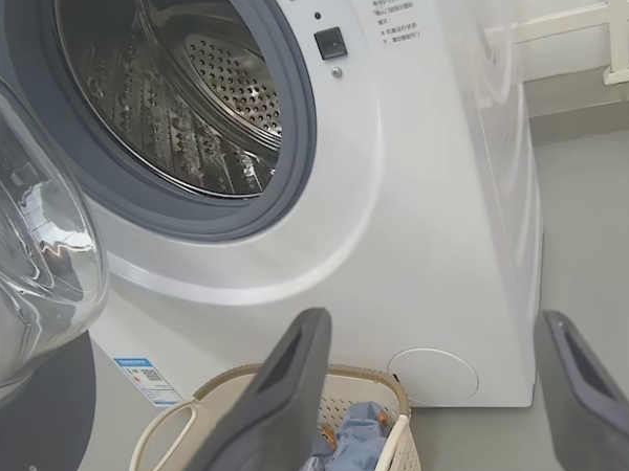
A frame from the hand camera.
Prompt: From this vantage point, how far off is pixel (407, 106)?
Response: 15 inches.

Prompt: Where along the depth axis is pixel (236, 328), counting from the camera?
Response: 24 inches.

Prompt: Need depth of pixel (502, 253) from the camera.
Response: 17 inches.

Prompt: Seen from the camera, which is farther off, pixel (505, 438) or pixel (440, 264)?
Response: Pixel (505, 438).

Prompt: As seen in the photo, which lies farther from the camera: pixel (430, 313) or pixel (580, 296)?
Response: Pixel (580, 296).

